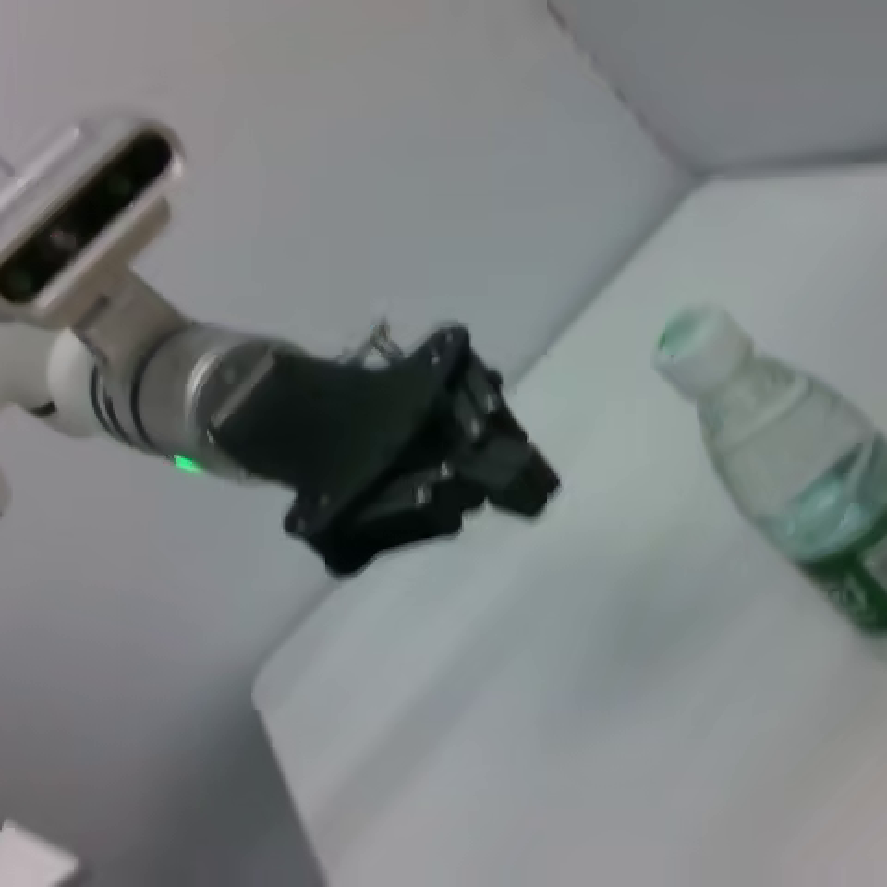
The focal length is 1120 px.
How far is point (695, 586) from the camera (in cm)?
59.5
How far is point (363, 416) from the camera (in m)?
0.44
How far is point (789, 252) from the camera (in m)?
0.79
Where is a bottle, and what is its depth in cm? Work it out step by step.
Location: (808, 470)
Endpoints: (767, 538), (877, 431)
Apparent size = sqrt((877 - 767)^2 + (538 - 431)^2) = 153 px
Real size ≈ 5.6 cm
Depth = focal length * real size / apparent size = 1120 * 5.6 / 153 = 41.0 cm
